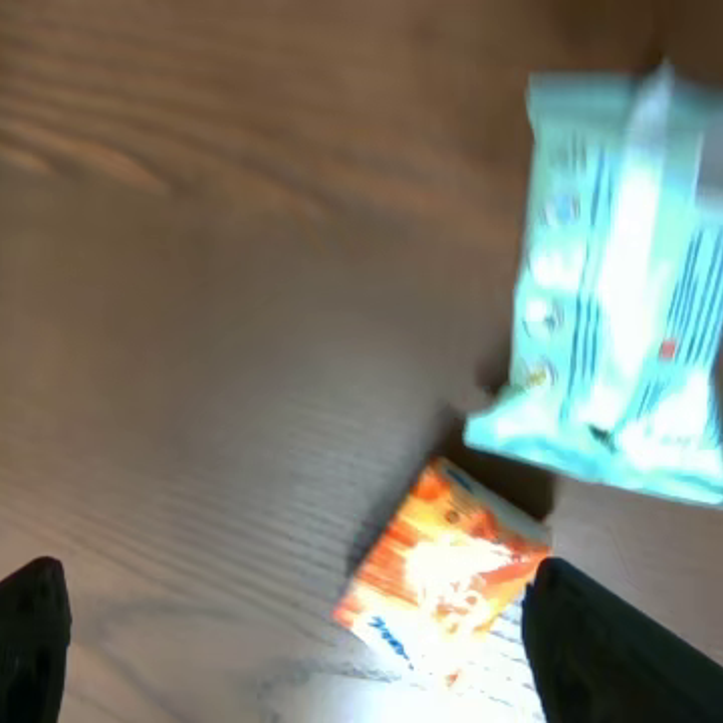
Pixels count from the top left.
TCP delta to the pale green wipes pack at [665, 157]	116 mm to the right / 41 mm up / 139 mm forward
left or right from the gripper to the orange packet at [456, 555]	Right
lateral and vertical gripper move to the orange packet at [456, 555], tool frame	58 mm to the right / 89 mm down
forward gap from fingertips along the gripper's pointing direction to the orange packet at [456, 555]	105 mm
